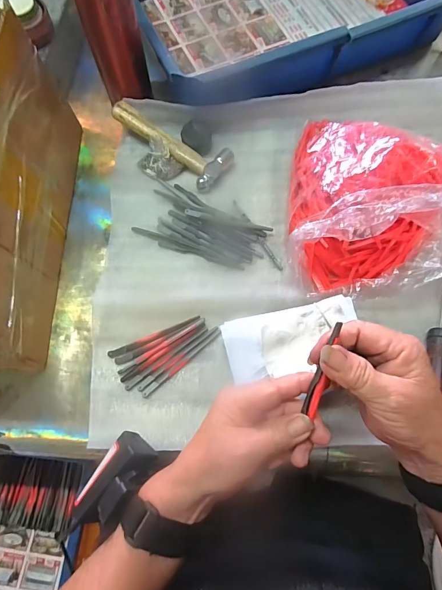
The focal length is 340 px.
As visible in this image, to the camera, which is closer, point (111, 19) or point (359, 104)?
point (111, 19)

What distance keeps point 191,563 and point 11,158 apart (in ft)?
1.222

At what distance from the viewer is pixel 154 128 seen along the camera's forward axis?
0.433 m

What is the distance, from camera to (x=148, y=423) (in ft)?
1.096

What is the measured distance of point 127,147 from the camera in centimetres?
45.0

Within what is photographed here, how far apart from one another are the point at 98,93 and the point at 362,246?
0.411m

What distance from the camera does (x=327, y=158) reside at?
0.372m

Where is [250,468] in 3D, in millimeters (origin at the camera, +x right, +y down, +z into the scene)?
(21, 121, 231)

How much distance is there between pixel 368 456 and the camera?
1.107ft

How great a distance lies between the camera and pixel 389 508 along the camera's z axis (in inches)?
12.63

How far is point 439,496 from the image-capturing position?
23.5cm

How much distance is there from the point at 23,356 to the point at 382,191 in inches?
14.00

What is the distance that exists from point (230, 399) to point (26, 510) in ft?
1.657

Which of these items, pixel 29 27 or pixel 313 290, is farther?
pixel 29 27

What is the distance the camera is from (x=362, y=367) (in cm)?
21.8

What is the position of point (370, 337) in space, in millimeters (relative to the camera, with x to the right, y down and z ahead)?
(101, 29, 227)

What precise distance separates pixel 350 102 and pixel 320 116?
0.039 meters

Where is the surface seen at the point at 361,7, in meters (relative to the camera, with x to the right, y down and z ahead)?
(0.219, -0.444, 0.547)

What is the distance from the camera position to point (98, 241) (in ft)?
1.325

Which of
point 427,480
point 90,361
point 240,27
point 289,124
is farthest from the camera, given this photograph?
point 240,27

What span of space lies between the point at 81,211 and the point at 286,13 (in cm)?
43.8

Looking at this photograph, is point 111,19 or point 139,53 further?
point 139,53

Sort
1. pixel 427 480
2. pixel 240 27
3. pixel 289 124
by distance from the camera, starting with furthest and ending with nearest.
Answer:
pixel 240 27
pixel 289 124
pixel 427 480
